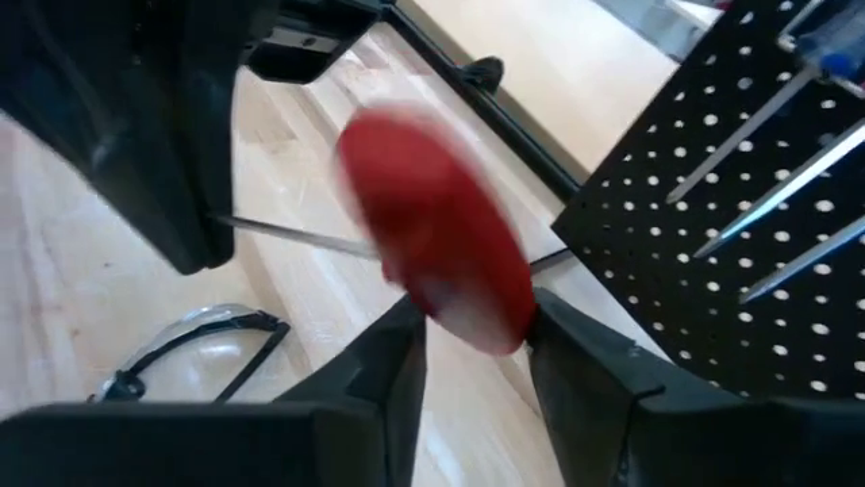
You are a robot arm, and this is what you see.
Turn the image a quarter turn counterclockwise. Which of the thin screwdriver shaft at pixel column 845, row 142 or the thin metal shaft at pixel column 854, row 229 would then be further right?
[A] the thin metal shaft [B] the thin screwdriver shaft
[A]
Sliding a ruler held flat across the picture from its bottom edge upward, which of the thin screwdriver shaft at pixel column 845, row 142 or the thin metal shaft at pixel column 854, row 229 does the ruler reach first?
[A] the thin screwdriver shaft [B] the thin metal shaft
[B]
